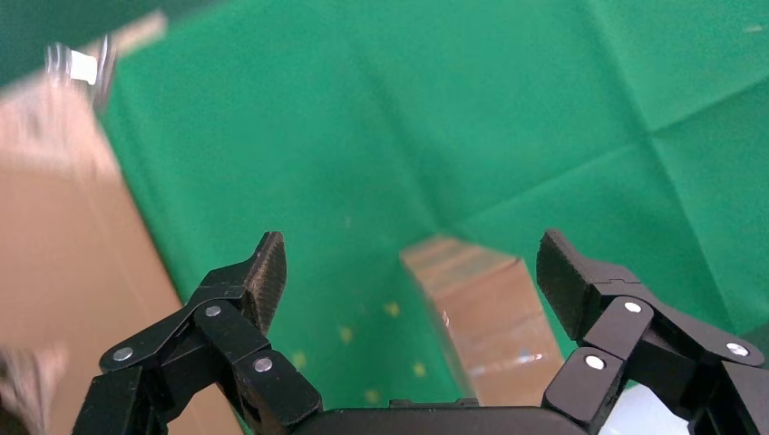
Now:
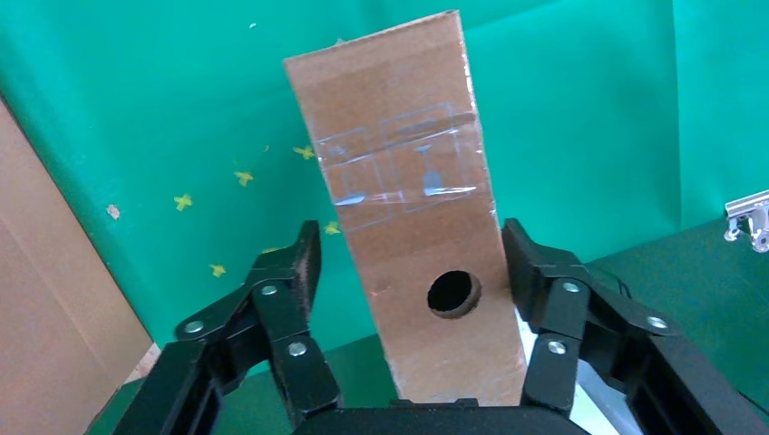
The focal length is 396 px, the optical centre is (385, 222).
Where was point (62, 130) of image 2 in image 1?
hidden
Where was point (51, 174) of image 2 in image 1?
hidden
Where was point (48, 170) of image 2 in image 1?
hidden
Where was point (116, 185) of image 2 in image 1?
hidden
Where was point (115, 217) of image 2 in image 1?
hidden
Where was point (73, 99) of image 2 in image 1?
hidden
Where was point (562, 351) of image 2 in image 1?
on the gripper
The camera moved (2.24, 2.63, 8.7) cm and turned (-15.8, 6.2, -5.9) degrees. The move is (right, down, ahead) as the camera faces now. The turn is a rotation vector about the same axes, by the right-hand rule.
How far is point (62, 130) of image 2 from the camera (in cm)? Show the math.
Same point in image 1: hidden, so can't triangulate
Estimated depth ≈ 27.4 cm
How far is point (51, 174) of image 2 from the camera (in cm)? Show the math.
Same point in image 1: hidden, so can't triangulate
Estimated depth ≈ 28.5 cm
